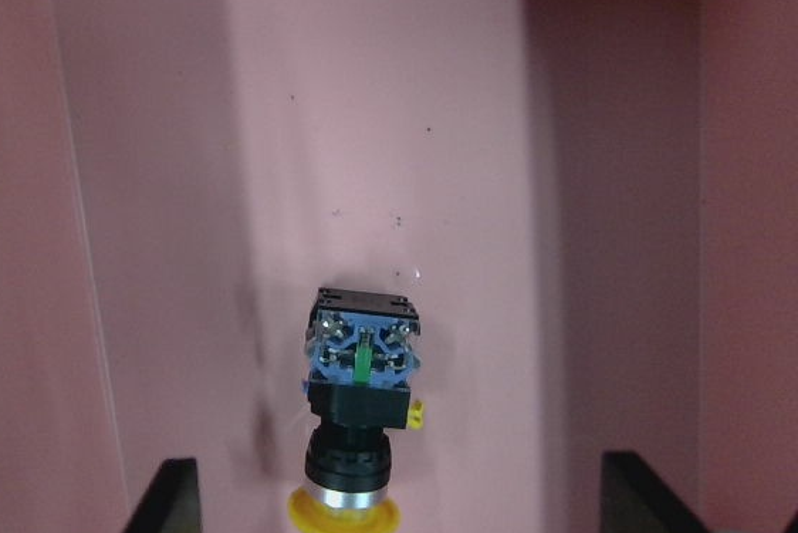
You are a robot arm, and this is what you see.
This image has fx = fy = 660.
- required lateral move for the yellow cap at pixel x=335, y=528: left
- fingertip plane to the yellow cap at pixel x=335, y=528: 49 millimetres
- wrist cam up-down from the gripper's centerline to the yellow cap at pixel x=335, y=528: down 43 millimetres
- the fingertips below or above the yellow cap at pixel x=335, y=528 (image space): above
